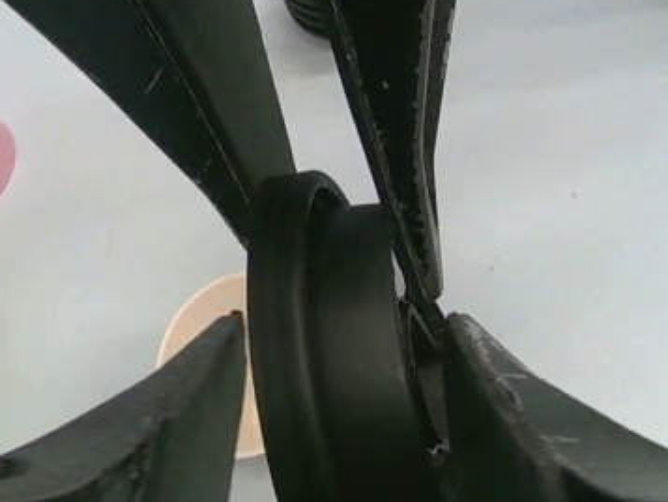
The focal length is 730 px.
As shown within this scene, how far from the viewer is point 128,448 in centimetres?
8.4

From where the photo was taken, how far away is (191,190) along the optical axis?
50.1 cm

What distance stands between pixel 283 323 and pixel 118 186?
1.431ft

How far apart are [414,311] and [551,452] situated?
6.3 cm

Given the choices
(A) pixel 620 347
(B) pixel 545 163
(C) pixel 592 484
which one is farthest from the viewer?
(B) pixel 545 163

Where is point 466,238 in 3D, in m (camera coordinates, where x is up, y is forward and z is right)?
(0.007, 0.428, 0.078)

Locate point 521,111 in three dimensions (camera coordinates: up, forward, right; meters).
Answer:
(0.087, 0.452, 0.117)

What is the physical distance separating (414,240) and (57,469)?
0.260 ft

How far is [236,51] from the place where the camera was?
0.14 metres

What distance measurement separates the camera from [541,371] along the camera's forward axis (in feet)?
1.26

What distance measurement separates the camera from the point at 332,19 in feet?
0.35

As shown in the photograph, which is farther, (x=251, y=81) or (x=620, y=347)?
(x=620, y=347)

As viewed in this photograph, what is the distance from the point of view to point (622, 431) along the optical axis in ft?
0.29

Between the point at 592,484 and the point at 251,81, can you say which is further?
the point at 251,81

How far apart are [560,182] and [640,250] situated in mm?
61

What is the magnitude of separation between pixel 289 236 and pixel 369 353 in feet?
0.08

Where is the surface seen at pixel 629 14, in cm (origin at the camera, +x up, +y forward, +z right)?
(15.1, 45.9, 18.9)

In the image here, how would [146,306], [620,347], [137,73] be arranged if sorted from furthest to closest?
[146,306], [620,347], [137,73]

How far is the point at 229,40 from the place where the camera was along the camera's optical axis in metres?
0.13

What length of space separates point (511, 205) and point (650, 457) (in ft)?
1.19

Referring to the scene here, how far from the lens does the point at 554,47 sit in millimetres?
464

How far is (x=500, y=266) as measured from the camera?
1.361 ft

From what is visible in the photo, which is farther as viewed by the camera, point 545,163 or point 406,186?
point 545,163
